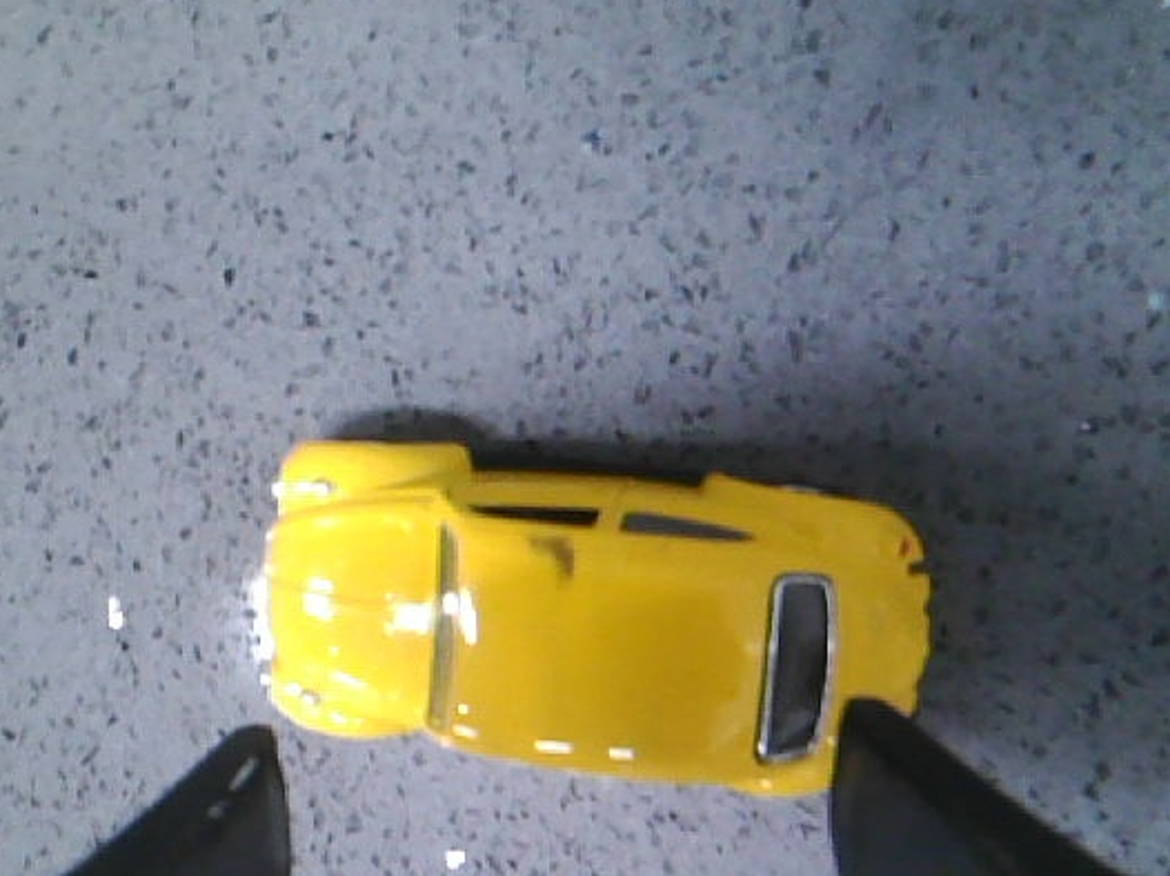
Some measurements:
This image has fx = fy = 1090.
Q1. Guess the length of the yellow beetle. Answer in millimeters.
A1. 102 millimeters.

Q2. Would you say the yellow beetle is wider than 100 millimeters?
A2. No.

Q3. Give the depth of the yellow beetle relative to the camera. Answer in millimeters.
A3. 152 millimeters.

